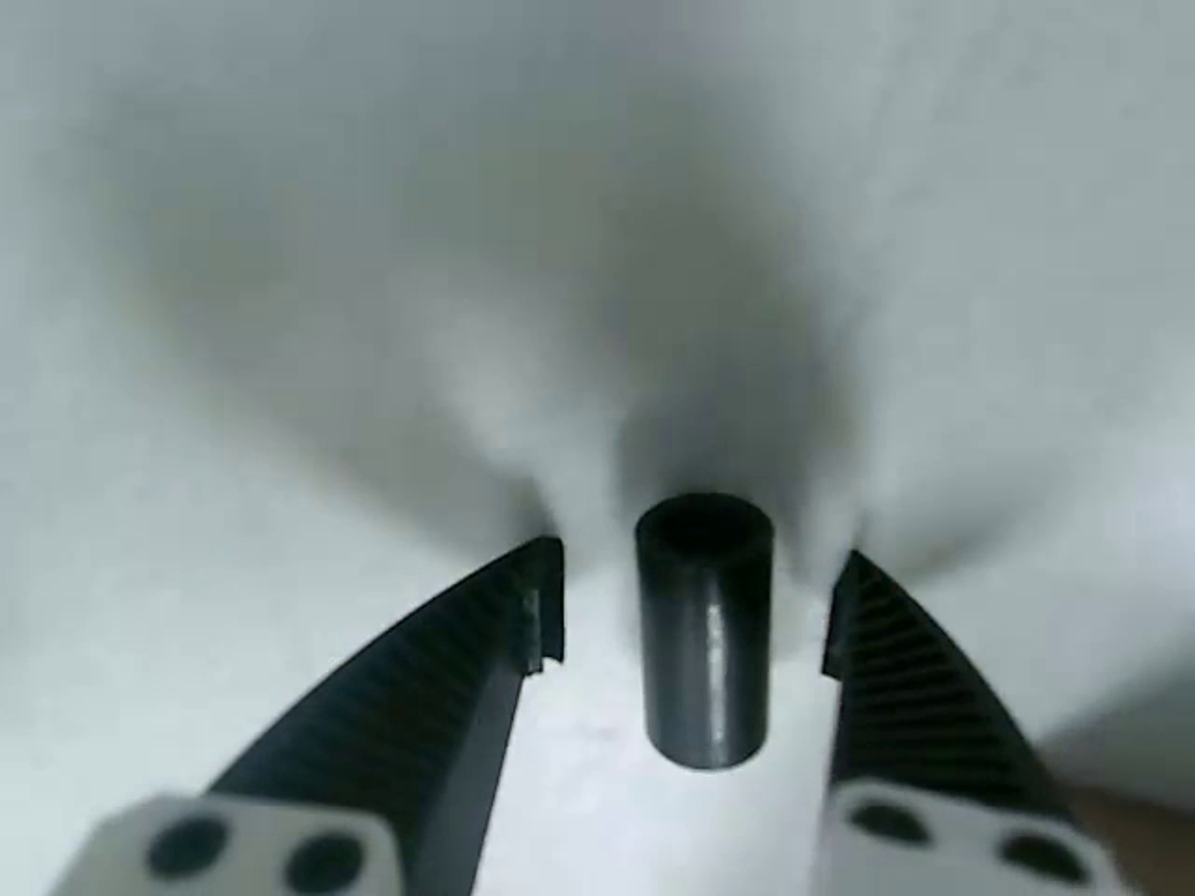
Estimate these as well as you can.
Operator: Guess the length of the black sleeve. (in inches)
Robot: 1.5 inches.
Operator: How wide is the black sleeve from the gripper's point of view, in inches?
Robot: 0.7 inches.
Operator: Report the depth value at the black sleeve. (in inches)
Robot: 4.3 inches.
